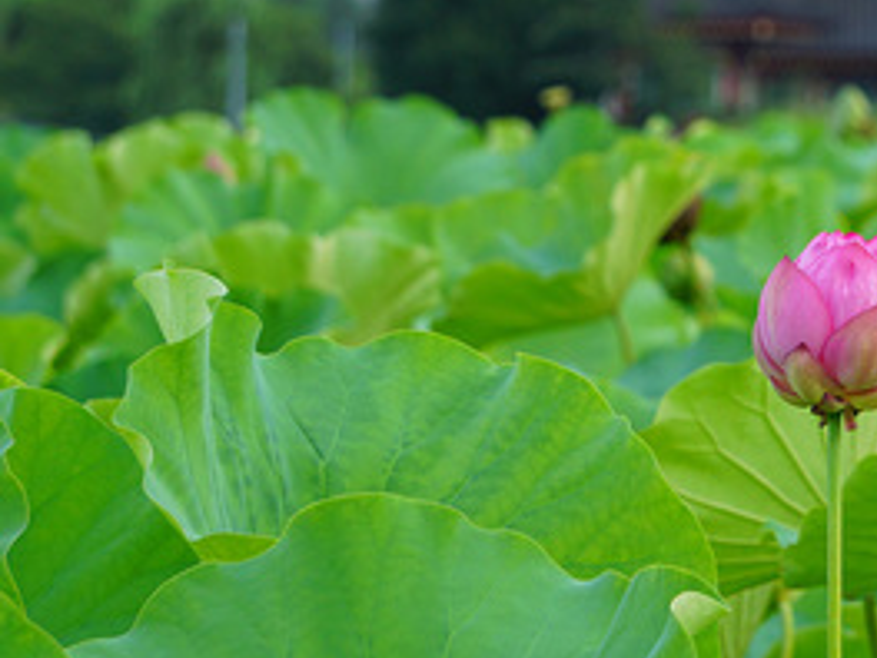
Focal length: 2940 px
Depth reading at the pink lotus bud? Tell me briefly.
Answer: Its depth is about 7.0 ft.
